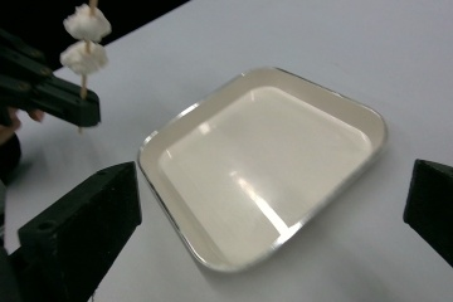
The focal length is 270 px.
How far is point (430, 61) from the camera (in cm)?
23.1
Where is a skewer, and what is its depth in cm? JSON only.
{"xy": [84, 88], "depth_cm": 19.1}
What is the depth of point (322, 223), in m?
0.16
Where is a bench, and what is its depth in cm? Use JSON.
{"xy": [422, 76], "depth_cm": 22.2}
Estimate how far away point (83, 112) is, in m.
0.19
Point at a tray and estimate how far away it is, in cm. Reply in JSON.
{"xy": [263, 170], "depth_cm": 19.8}
